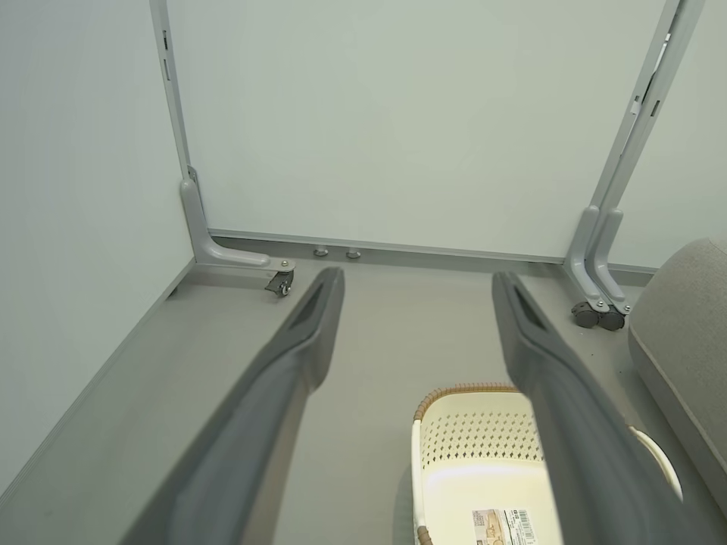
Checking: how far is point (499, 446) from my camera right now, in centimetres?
54.9 centimetres.
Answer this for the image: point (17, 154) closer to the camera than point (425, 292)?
Yes.
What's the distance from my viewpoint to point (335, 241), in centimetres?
95.3 centimetres.
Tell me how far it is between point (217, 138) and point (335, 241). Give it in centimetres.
34.6 centimetres.
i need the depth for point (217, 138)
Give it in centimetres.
82.4 centimetres.
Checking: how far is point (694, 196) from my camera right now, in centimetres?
81.9 centimetres.
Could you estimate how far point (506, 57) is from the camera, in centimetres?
69.5 centimetres.
